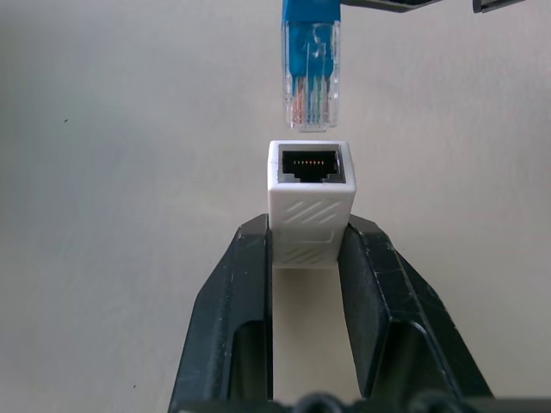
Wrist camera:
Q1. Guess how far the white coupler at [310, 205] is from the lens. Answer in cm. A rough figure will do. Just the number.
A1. 8

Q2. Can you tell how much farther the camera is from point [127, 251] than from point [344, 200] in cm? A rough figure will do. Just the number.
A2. 3

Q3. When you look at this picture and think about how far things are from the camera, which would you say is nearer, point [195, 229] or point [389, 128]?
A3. point [195, 229]

